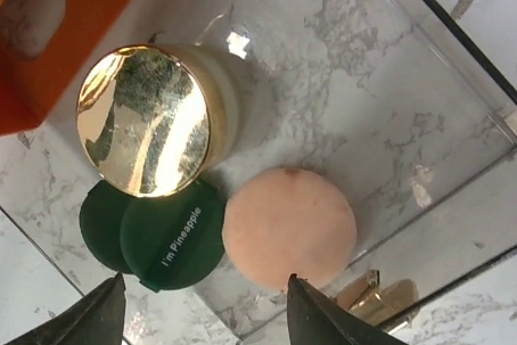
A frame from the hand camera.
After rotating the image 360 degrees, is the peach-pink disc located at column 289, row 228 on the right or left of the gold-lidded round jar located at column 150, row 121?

Right.

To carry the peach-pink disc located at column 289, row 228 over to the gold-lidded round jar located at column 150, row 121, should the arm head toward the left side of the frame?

Yes.

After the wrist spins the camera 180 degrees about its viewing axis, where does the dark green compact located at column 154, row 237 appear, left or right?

Right.

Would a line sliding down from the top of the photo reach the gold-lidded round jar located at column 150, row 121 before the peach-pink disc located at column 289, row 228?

Yes.

